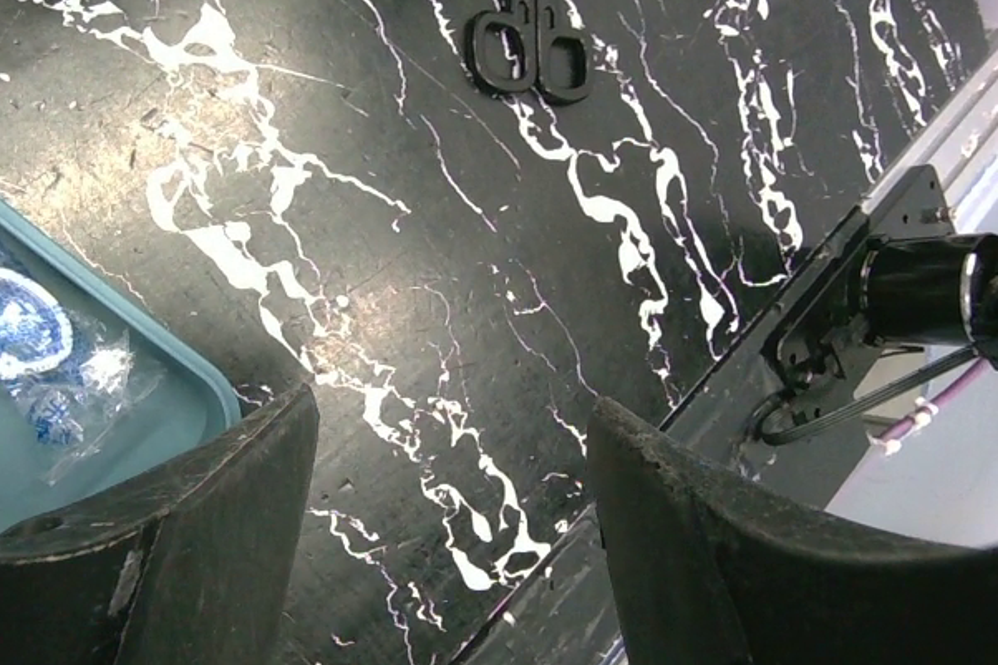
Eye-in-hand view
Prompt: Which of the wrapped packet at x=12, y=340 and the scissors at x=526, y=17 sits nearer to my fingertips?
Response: Looks like the wrapped packet.

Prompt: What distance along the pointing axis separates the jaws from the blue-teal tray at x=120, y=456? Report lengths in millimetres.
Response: Still 16 millimetres.

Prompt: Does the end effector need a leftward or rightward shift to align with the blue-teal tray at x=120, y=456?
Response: Confirmed: left.

